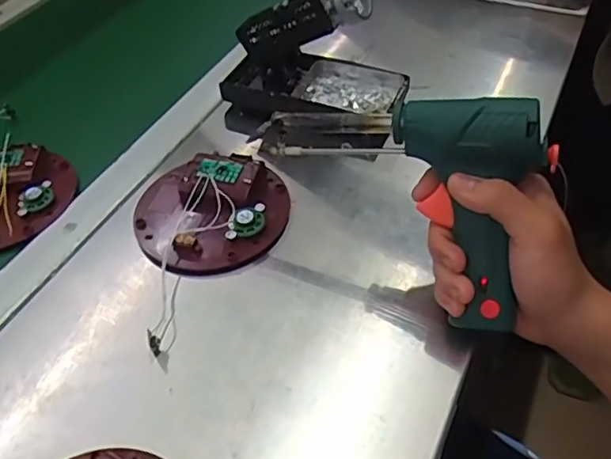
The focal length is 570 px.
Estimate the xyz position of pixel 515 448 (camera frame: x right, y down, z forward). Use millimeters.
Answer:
(193, 200, 526)

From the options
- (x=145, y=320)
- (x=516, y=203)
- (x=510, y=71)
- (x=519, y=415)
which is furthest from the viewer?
(x=519, y=415)

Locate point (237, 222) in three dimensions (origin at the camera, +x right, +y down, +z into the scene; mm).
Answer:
(-52, -5, 439)

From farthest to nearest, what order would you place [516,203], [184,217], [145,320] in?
[184,217] > [145,320] > [516,203]

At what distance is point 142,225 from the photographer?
45.4 centimetres

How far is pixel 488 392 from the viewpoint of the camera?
79.8cm

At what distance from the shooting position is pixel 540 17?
26.58 inches

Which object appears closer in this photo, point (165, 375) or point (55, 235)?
point (165, 375)

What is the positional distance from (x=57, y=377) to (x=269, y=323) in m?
0.14

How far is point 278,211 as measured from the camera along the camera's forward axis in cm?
45.9

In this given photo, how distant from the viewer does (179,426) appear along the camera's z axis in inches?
13.54

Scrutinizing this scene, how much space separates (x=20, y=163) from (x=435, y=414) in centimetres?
39.5

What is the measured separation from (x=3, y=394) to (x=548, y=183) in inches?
14.59

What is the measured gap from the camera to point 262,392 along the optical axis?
1.170 ft

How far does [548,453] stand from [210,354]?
0.61m

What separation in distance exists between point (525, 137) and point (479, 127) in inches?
1.01

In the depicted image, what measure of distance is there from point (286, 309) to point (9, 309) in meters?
0.20

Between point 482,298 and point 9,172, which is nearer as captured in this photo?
point 482,298

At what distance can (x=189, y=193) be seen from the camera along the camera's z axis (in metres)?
0.47

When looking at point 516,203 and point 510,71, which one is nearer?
point 516,203

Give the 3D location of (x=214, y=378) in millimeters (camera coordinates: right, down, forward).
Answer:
(-58, 95, 367)

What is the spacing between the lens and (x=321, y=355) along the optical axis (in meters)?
0.37

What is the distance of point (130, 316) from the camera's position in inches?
15.76
